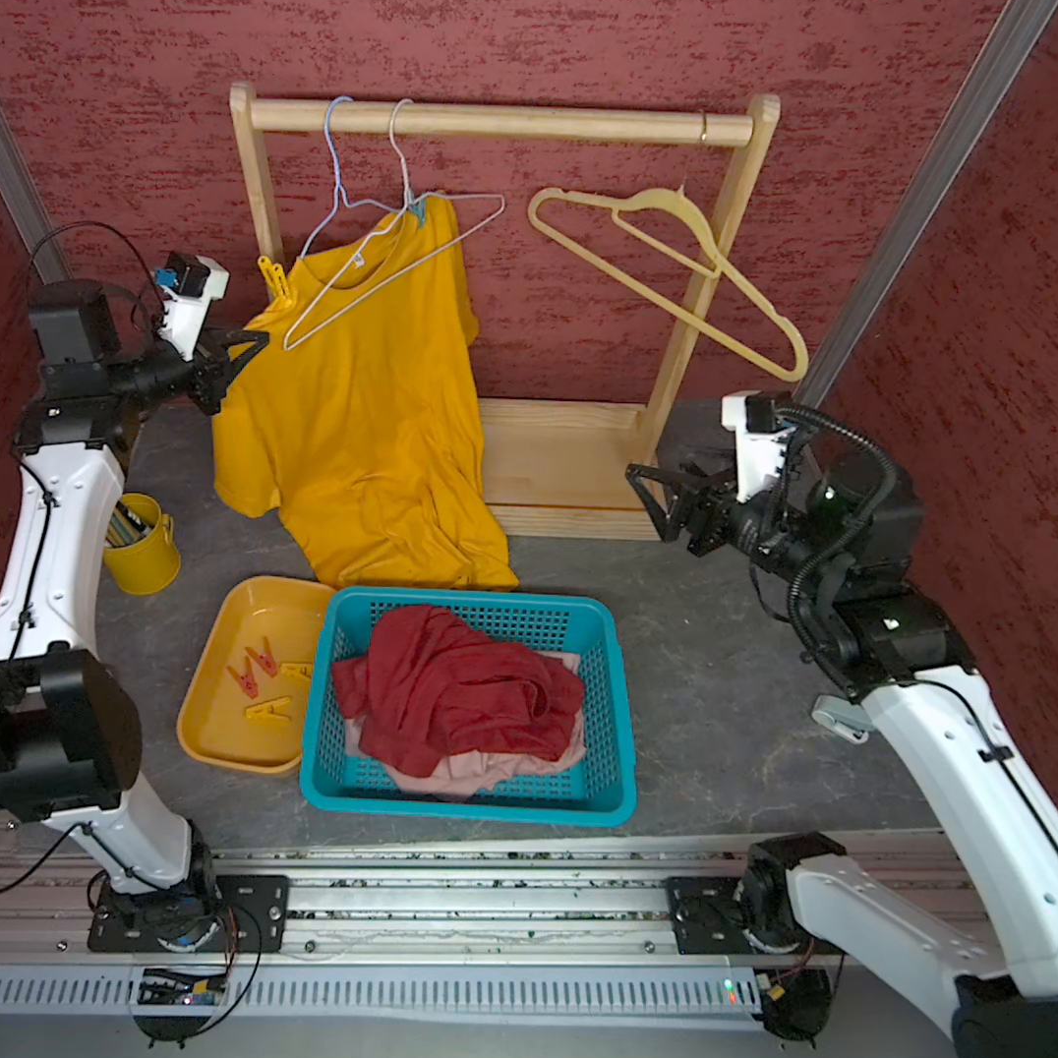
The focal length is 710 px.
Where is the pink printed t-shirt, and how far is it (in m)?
(471, 774), 0.803 m
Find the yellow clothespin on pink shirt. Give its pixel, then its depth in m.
(266, 708), 0.885 m
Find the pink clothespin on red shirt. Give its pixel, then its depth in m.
(267, 661), 0.924 m
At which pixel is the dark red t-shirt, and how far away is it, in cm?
(429, 693), 76.5 cm
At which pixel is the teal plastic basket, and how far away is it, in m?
(589, 790), 0.825 m
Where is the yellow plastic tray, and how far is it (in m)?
(245, 709), 0.881 m
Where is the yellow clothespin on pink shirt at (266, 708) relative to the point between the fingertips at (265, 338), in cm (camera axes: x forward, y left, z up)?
12.8, 2.8, -43.5
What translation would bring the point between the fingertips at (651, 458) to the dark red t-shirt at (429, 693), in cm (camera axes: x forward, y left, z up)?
6.8, 21.8, -25.1
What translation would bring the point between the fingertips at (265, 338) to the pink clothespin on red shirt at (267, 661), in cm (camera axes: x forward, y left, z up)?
16.7, 3.6, -38.6
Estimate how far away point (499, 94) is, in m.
0.849
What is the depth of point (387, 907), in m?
0.767
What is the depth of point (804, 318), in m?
1.129
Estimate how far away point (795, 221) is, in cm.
99.1
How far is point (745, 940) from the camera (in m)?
0.740
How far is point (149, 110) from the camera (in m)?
0.875
